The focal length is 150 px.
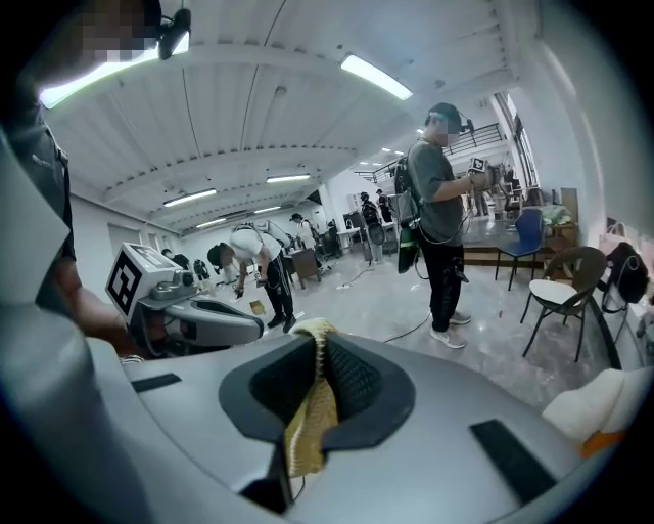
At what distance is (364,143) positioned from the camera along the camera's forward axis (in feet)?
10.90

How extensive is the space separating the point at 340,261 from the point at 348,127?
3290mm

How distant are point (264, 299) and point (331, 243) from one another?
2924 mm

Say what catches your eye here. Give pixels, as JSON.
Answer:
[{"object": "knit", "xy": [311, 410]}]

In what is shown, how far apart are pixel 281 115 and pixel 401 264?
2.66m

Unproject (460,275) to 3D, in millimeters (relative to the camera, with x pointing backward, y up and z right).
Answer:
(-801, -124, 875)

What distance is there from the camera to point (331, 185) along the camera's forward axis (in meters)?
5.10

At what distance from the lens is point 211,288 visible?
395.9 centimetres

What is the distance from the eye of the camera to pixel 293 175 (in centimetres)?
382.2

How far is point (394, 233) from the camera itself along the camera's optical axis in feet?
12.42

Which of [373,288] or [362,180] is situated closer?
[373,288]

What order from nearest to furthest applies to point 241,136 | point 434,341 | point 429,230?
point 429,230 → point 434,341 → point 241,136

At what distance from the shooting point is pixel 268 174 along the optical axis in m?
3.87

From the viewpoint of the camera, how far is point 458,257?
793 mm

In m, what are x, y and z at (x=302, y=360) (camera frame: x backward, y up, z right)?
(-0.087, -0.066, -0.013)

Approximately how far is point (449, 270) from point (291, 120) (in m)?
2.93

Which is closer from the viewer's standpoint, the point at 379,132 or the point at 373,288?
the point at 373,288

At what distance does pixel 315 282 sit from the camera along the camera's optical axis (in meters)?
3.28
